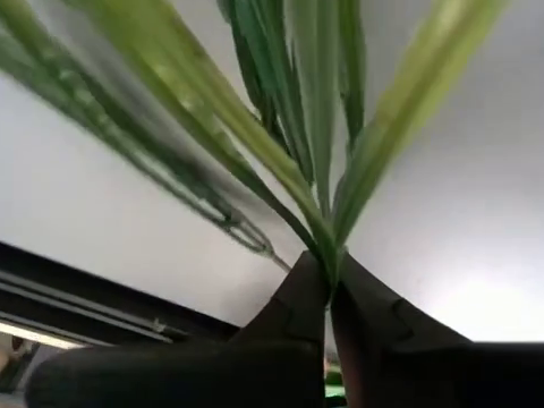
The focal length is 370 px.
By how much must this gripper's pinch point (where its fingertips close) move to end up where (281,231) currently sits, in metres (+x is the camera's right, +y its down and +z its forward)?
(-0.011, -0.009, 0.028)

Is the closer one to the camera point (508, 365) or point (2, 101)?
point (508, 365)

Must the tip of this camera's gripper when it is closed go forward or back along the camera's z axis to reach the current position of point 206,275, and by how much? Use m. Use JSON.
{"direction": "forward", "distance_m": 0.054}

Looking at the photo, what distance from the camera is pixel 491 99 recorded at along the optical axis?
8.2 centimetres

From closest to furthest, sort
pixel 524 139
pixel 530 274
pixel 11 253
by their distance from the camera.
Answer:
pixel 524 139 < pixel 530 274 < pixel 11 253

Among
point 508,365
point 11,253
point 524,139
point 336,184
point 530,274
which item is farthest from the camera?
point 11,253

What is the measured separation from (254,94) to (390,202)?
0.054m

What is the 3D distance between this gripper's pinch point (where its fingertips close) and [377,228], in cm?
2.9

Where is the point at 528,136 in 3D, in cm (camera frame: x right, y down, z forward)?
(6.3, -1.7, 8.7)

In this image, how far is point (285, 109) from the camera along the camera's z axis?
0.312 ft

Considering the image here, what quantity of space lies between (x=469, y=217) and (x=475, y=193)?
1.2 centimetres

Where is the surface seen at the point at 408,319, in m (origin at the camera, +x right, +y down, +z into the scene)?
(0.024, 0.020, 0.064)

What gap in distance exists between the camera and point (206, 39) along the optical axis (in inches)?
3.35

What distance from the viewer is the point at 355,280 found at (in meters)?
0.082

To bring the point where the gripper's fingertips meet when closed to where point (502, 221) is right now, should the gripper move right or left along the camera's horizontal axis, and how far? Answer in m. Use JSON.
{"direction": "right", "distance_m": 0.058}

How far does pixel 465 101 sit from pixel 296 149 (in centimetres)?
4.4

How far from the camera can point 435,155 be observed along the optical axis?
98mm

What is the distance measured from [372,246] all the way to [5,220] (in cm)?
13.9

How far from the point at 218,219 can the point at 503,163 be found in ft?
0.301

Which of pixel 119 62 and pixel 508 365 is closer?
pixel 508 365

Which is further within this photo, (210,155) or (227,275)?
(227,275)

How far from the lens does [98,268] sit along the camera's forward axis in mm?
166

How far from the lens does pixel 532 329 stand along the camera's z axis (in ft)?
0.553

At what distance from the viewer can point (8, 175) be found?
0.122m

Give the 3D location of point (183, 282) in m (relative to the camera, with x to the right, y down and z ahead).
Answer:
(-0.040, 0.036, 0.169)

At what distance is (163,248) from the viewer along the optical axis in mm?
150
